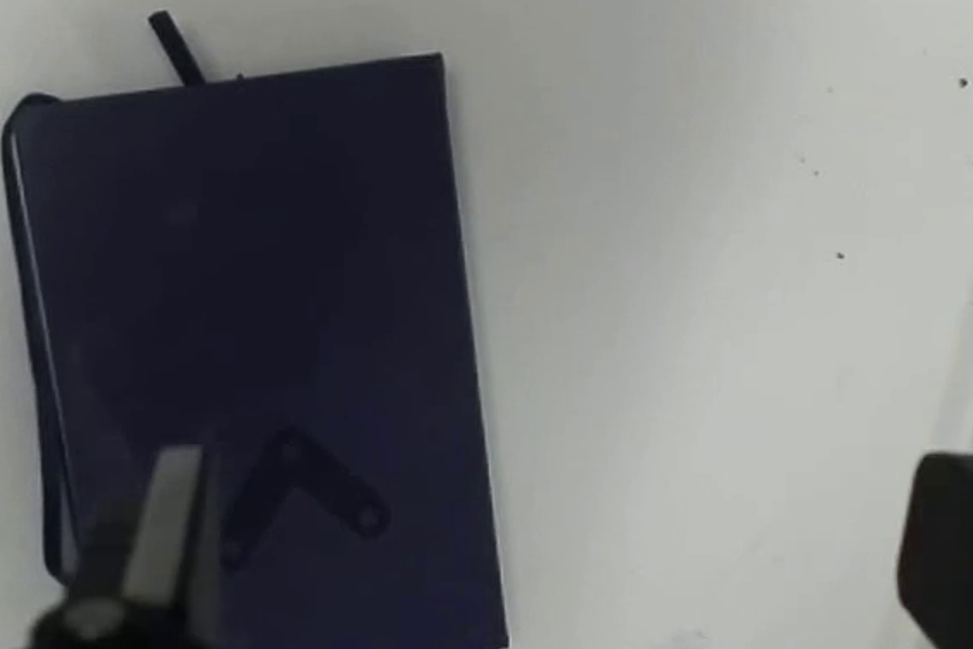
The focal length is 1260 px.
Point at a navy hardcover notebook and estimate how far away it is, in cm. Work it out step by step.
Position in the image: (267, 296)
Endpoints: (40, 408), (475, 360)
Apparent size = √((475 − 40)² + (408 − 360)²) = 438 px
Actual size ≈ 14.7 cm
Distance from the camera = focal length × actual size ÷ apparent size = 1260 × 14.7 ÷ 438 = 42.3 cm
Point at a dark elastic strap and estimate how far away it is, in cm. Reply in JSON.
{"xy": [30, 300], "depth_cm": 39.3}
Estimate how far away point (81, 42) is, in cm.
40.6
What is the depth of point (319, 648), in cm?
43.2
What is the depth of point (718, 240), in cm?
48.1
